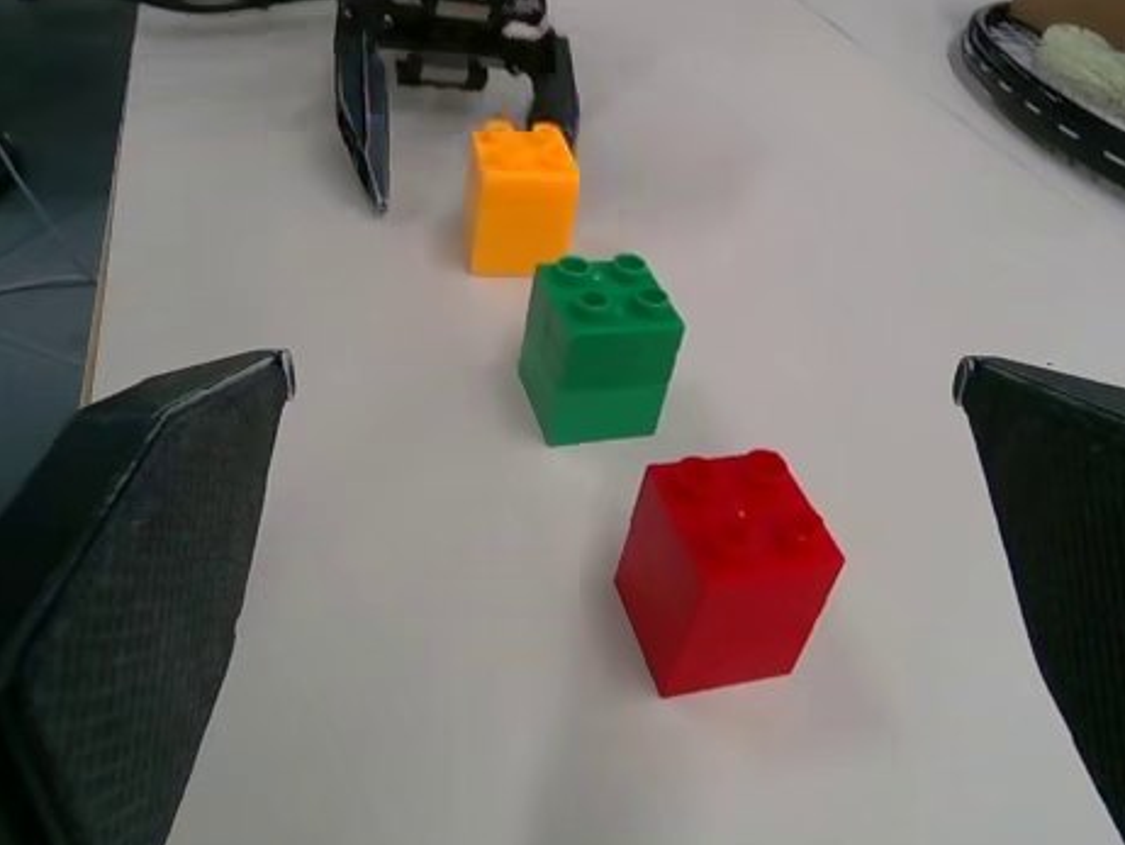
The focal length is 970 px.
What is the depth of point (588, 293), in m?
0.229
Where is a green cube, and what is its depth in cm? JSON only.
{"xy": [605, 327], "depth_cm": 22.3}
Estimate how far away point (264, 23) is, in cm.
42.7
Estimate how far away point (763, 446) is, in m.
0.250
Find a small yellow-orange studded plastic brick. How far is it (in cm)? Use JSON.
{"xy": [522, 174], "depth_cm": 27.7}
